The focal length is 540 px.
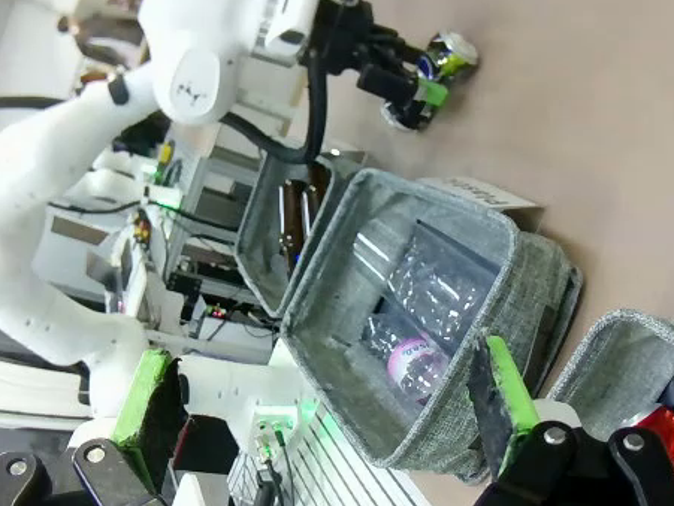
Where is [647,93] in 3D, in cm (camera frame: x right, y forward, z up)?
(26.1, 39.0, 13.0)

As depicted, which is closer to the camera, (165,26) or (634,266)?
(634,266)

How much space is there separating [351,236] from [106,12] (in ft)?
14.291

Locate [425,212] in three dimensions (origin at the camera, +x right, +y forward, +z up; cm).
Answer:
(9.9, 60.2, 4.5)

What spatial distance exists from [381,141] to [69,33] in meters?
4.237

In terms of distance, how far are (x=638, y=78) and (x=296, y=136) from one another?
27.90 inches

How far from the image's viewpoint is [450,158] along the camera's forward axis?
1.995ft

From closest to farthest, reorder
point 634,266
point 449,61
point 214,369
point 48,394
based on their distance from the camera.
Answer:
point 634,266 → point 449,61 → point 214,369 → point 48,394

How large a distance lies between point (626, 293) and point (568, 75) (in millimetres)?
222

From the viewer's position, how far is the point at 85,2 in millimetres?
3960

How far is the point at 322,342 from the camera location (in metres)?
0.636

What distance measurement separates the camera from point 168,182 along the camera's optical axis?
2369mm

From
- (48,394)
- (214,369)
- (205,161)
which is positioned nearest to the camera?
(214,369)

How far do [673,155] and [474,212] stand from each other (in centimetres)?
17.1

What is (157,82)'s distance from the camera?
0.518 m

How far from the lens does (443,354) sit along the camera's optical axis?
1.748 feet

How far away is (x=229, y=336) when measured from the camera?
2.537 metres

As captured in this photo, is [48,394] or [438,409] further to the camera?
[48,394]

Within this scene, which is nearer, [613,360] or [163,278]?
[613,360]

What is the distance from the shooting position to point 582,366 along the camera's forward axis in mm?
317

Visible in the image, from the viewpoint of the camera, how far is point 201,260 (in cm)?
244.8

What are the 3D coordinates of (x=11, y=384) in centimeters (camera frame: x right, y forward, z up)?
(-192.3, 277.2, -80.5)

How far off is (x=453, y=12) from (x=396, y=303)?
384 mm
